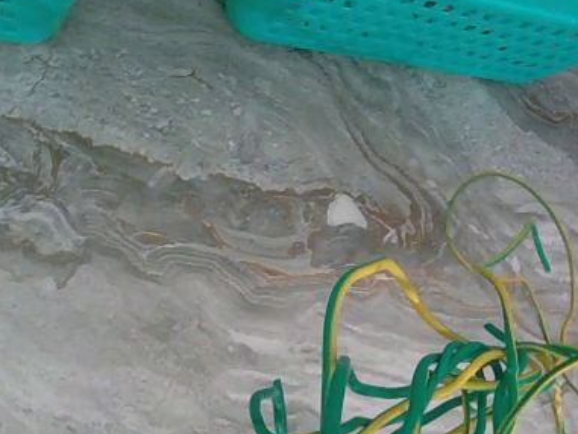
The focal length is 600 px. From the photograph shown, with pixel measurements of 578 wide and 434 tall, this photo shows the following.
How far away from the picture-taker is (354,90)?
1.064ft

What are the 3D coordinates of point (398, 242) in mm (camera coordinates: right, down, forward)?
(56, 13, 301)

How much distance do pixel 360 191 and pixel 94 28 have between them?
0.148m

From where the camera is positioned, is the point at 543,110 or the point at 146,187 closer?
the point at 146,187

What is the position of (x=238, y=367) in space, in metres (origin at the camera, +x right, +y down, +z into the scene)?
(-0.021, 0.064, 0.252)

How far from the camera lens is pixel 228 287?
0.263 metres

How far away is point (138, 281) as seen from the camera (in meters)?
0.251

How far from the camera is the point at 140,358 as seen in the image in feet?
0.788

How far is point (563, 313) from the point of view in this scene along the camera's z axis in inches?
12.69

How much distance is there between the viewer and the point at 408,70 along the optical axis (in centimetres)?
34.2

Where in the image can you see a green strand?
(328, 371)

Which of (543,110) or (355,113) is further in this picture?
(543,110)

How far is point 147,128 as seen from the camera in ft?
0.906

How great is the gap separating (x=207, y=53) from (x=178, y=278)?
0.378ft

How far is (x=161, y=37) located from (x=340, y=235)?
0.129 metres

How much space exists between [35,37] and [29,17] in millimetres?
22

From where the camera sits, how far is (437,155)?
0.329 meters

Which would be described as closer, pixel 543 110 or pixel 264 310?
pixel 264 310
